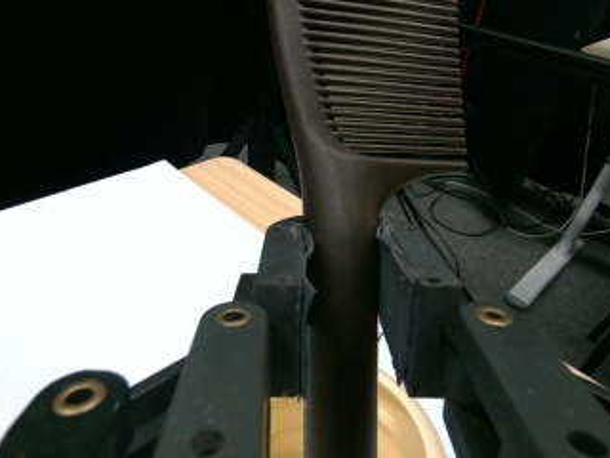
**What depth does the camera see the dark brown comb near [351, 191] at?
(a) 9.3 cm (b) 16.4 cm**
(a) 9.3 cm

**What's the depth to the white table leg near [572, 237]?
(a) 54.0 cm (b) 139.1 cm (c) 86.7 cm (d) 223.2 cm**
(b) 139.1 cm

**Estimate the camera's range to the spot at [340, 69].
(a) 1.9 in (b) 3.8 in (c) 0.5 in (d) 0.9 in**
(b) 3.8 in

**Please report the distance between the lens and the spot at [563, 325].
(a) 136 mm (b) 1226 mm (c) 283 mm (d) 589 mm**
(b) 1226 mm

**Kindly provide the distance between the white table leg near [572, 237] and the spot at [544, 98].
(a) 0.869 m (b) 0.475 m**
(b) 0.475 m

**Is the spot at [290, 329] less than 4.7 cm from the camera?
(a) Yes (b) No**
(b) No

